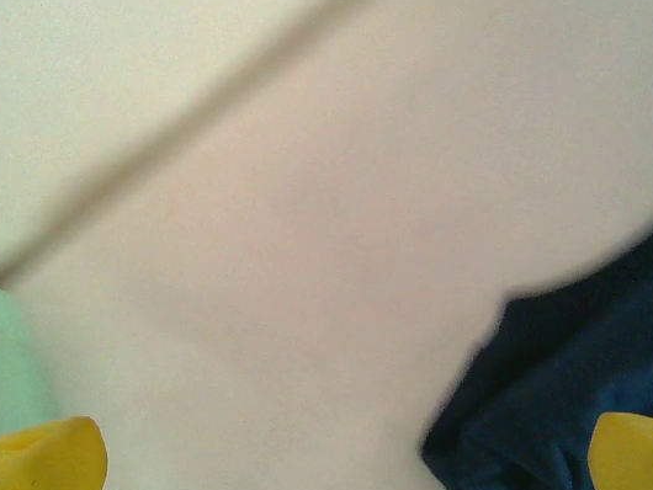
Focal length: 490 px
How far from the navy cloth at (608, 387) is the spot at pixel (477, 246)?

0.090 m.

Is it the case that the navy cloth at (608, 387) is closer to the camera than the spot at pixel (477, 246)? Reply YES or NO.

YES.

If I'm looking through this camera, how far away is the spot at pixel (439, 400)?

0.221 m.

Tell me which of the spot at pixel (165, 367) and the spot at pixel (451, 414) sits nearer to the lens.

The spot at pixel (451, 414).

I'd like the distance from the camera to the spot at pixel (101, 310).

0.299 m.

